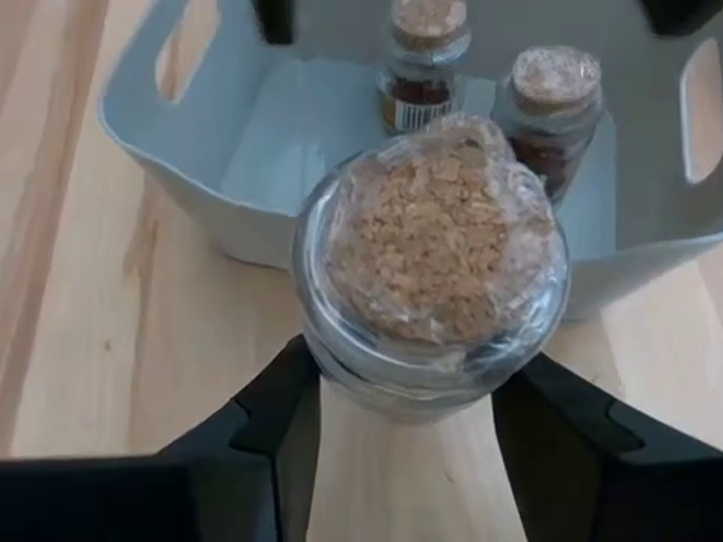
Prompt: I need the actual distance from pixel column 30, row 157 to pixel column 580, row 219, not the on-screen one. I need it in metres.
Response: 0.269 m

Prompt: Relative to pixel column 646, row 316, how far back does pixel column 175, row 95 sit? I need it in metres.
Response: 0.064 m

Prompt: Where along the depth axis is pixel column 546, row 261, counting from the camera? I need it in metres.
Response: 0.067 m

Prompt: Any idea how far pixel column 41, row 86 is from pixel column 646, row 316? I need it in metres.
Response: 0.324 m

